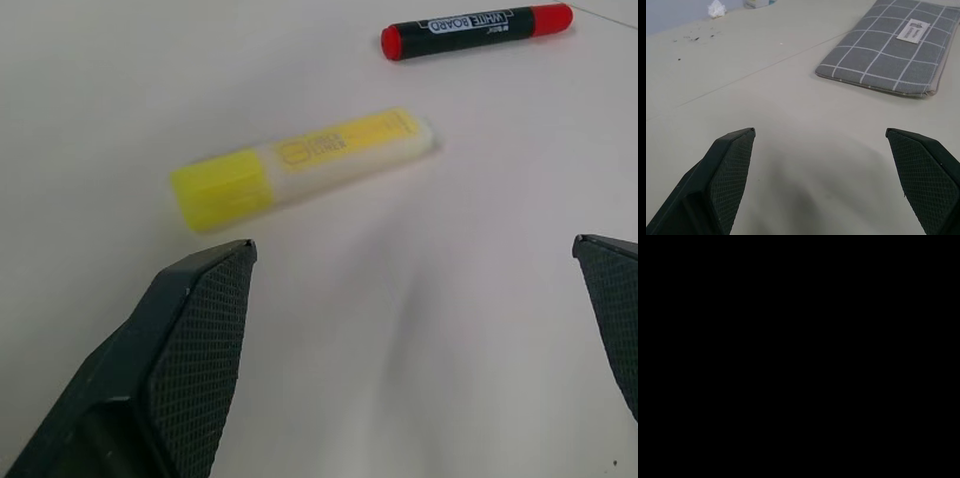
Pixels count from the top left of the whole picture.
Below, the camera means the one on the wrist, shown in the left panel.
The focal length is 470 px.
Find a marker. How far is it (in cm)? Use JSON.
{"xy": [476, 29], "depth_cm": 25.8}
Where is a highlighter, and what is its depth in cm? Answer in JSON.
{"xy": [299, 165], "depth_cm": 18.2}
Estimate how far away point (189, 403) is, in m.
0.07
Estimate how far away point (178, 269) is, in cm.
7.6
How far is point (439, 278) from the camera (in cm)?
16.5
